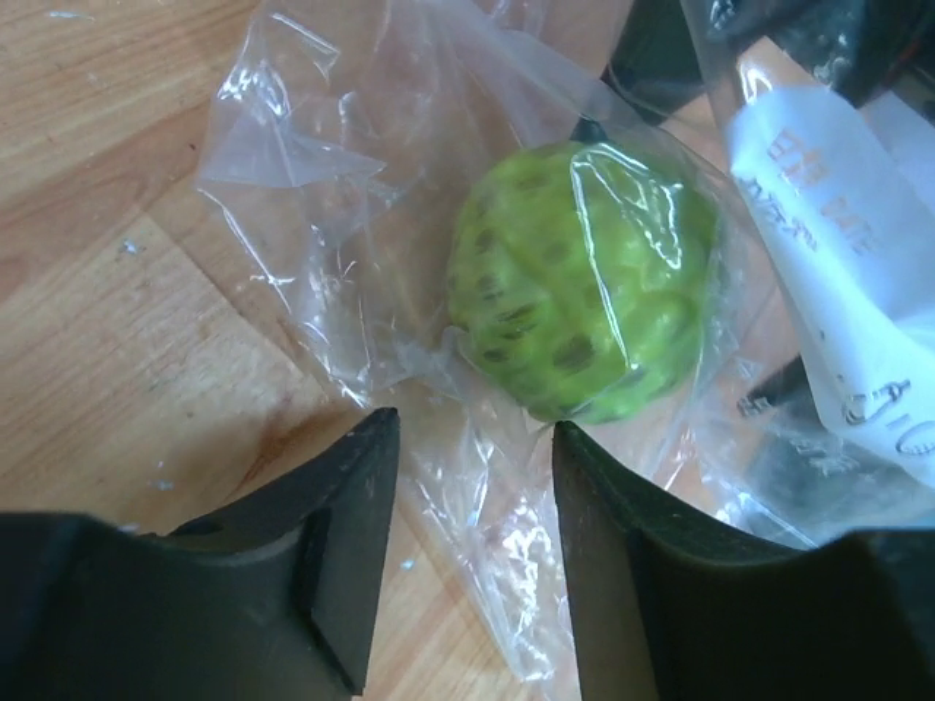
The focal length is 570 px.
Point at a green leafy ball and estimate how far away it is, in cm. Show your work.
Location: (579, 266)
Endpoints: (449, 266), (704, 298)
Span in pixels = sqrt((704 - 449)^2 + (298 - 266)^2) = 257 px
Physical span ≈ 6.4 cm
Depth = focal length * physical span / span in pixels = 570 * 6.4 / 257 = 14.2 cm
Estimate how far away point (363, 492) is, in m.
0.105
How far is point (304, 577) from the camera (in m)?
0.071
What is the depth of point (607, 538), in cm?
8.5
